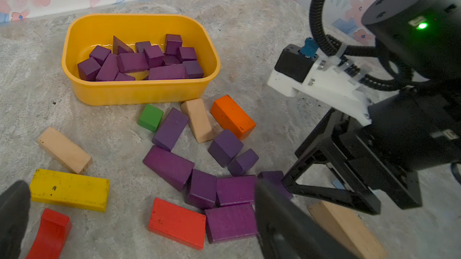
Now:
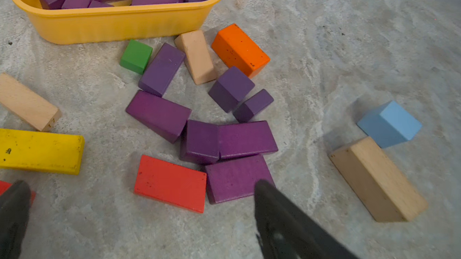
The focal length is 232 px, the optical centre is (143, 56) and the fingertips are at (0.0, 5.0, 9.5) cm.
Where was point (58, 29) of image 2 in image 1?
[92, 94]
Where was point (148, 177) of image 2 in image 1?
[159, 216]
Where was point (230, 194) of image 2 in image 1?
[225, 235]
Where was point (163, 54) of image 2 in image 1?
[172, 117]
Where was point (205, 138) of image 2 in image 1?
[205, 184]
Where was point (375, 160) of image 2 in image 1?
[342, 212]
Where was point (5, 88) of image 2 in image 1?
[52, 138]
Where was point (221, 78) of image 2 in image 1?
[217, 138]
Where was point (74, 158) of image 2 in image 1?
[103, 197]
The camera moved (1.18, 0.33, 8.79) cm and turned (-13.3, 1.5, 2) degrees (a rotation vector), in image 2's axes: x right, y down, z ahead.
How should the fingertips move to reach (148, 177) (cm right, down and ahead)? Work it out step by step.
Match in image 1: (159, 216)
Lens distortion: small, but non-square pixels can throw off triangulation
Depth by eye ≈ 20.1 cm
Right of the camera ≈ 0.4 cm
Down from the camera ≈ 9.8 cm
Offset = (right, down, depth) − fingertips = (0.4, 9.8, 20.1) − (0.0, 5.0, 9.5) = (0.4, 4.8, 10.6) cm
Between the fingers? no
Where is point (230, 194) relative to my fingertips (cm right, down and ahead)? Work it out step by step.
Match in image 1: (225, 235)
Lens distortion: small, but non-square pixels can throw off triangulation
Depth by eye ≈ 20.1 cm
Right of the camera ≈ 7.6 cm
Down from the camera ≈ 11.2 cm
Offset = (right, down, depth) − fingertips = (7.6, 11.2, 20.1) − (0.0, 5.0, 9.5) = (7.6, 6.2, 10.6) cm
Between the fingers? no
